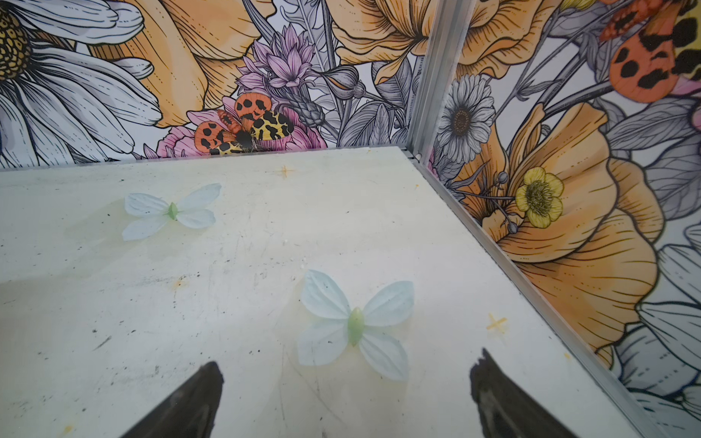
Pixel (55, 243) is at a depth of 24.5 cm.
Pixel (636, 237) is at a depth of 21.5 cm.
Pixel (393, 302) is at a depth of 22.5 cm.
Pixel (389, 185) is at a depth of 35.7 cm.
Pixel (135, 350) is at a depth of 18.0 cm.
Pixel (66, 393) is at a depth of 15.9 cm.
